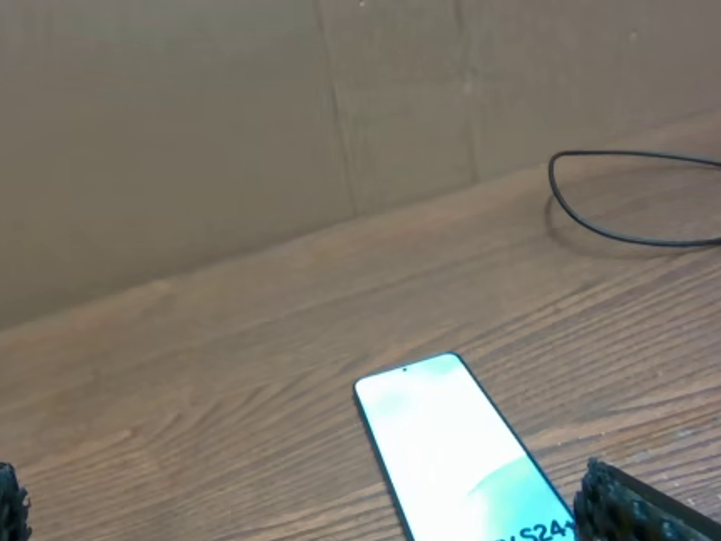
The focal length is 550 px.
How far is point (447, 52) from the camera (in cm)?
56.6
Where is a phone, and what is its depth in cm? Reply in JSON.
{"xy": [482, 510], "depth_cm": 26.3}
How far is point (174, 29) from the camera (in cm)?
51.7
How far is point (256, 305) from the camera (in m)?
0.513
